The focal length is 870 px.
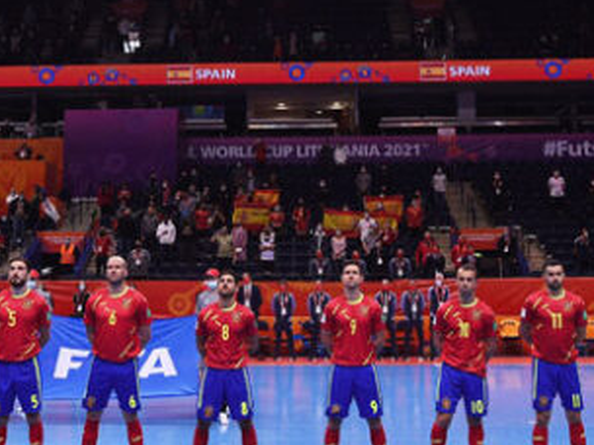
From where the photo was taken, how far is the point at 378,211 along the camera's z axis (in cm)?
2829

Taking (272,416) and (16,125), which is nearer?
(272,416)

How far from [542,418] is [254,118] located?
95.2 feet

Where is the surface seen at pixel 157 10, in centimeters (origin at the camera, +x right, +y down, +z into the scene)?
(-627, -950, 3969)

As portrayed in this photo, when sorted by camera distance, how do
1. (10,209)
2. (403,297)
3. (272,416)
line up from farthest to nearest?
(10,209) → (403,297) → (272,416)

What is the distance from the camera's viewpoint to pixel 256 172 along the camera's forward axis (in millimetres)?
30858

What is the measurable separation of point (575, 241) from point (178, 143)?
1459 cm

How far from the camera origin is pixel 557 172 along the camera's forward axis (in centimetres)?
3000

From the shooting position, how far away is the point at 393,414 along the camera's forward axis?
42.9 ft

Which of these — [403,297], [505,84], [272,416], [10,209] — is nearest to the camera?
[272,416]

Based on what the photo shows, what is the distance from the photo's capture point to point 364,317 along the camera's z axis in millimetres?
8882

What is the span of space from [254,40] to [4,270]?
16.1m

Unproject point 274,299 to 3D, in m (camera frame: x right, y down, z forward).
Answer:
(-0.56, 1.94, 21.82)

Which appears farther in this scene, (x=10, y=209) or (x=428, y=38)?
(x=428, y=38)

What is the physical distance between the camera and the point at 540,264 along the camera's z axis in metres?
26.3

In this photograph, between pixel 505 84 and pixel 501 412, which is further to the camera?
pixel 505 84

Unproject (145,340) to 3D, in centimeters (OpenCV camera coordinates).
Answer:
(-156, 122, 900)

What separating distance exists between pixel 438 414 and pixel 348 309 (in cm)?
139

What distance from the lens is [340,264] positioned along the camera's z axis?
981 inches

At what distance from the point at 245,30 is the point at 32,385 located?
98.5ft

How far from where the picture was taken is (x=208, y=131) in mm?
35801

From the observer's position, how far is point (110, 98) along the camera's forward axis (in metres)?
35.8

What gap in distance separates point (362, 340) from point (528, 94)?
28076 millimetres
